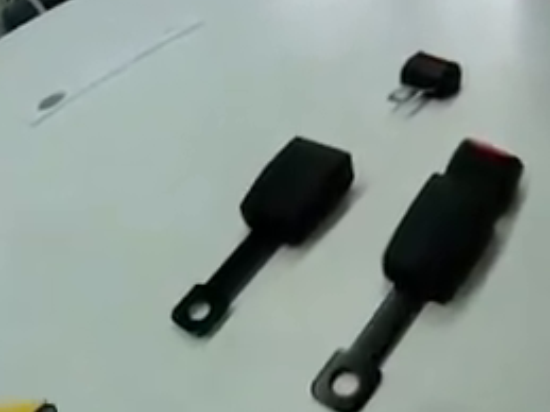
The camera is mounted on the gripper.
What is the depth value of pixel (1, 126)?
504 mm
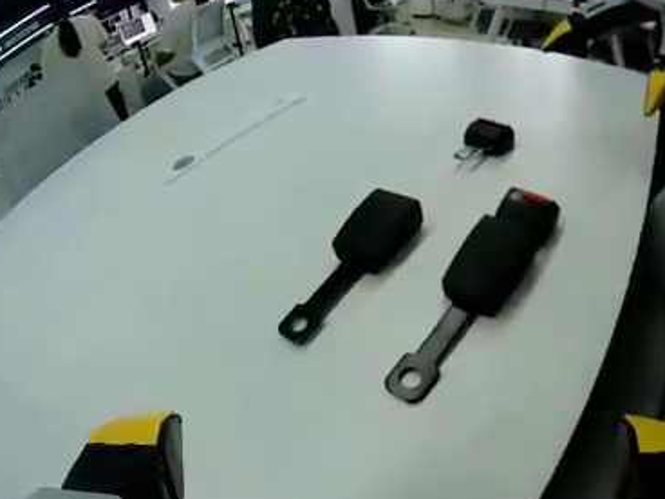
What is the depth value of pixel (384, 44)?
874 mm
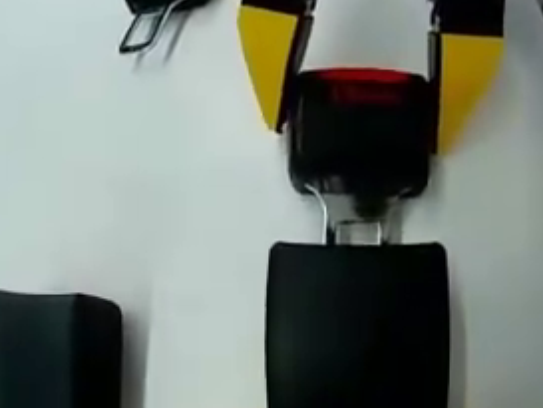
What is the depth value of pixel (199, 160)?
170 mm
